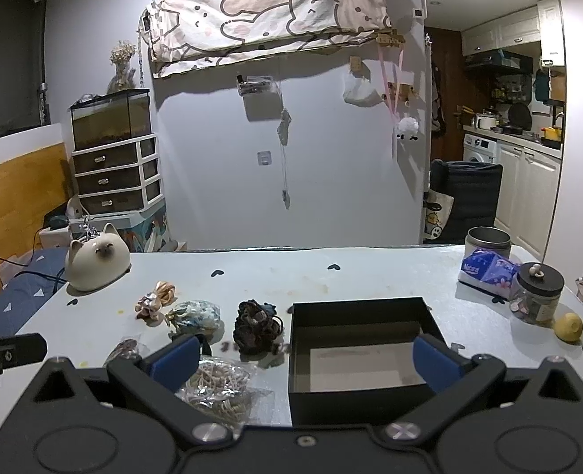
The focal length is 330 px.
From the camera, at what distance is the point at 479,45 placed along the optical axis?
240.0 centimetres

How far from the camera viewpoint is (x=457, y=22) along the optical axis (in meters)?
2.41

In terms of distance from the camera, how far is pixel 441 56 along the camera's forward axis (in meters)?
2.83

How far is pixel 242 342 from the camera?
473 mm

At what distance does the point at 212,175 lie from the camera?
4.553 feet

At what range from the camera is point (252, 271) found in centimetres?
72.5

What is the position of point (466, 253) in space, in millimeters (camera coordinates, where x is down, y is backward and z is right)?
(35, -700, 412)

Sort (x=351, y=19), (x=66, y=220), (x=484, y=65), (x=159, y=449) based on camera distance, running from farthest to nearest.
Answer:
(x=484, y=65), (x=66, y=220), (x=351, y=19), (x=159, y=449)

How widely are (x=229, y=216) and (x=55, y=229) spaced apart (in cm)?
81.1

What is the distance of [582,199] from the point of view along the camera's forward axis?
1.32m

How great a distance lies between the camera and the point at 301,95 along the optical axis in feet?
4.03

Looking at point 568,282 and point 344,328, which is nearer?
point 344,328

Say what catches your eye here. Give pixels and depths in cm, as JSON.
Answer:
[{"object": "lemon", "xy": [568, 327], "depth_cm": 39.6}, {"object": "dark scrunchie", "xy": [256, 327], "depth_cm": 46.2}, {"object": "tin", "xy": [486, 241], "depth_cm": 68.0}, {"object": "box", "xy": [361, 347], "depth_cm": 47.0}, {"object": "lidded jar", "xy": [537, 294], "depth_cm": 44.5}, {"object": "tissue pack", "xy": [486, 270], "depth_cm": 56.6}]

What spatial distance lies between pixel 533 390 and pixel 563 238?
2.19 metres

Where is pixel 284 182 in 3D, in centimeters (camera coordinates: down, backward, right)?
(-23.0, -137.4, -3.0)

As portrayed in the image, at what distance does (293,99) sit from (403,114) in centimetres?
43.9

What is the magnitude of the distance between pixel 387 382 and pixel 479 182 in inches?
50.24

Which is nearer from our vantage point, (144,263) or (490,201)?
(144,263)
